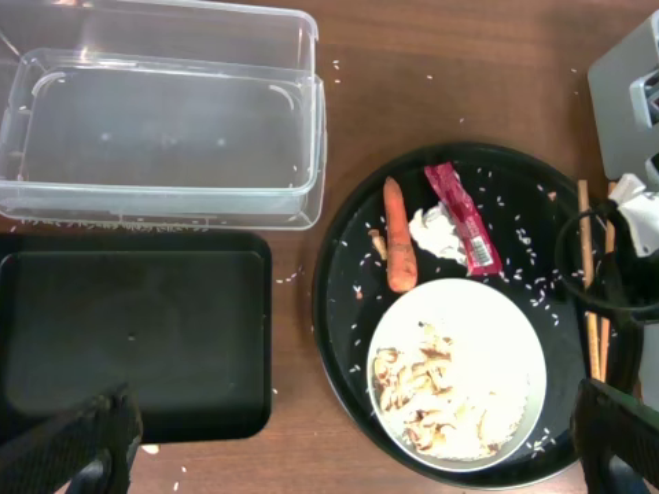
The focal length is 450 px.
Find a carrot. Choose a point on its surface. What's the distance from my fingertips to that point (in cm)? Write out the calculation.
Where the fingertips would meet: at (354, 405), depth ≈ 9.5 cm
Carrot: at (402, 258), depth ≈ 45.6 cm
Ahead = object depth - fingertip depth = 45.6 - 9.5 = 36.1 cm
Right of the fingertips ≈ 4.5 cm
Down from the fingertips ≈ -2.2 cm
Straight-line distance = sqrt(ahead^2 + right^2 + down^2) = sqrt(36.1^2 + 4.5^2 + (-2.2)^2) = 36.4 cm
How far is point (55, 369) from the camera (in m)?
0.411
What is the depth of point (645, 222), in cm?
38.9
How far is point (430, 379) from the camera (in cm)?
44.2
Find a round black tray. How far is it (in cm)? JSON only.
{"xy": [505, 177], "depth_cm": 52.5}
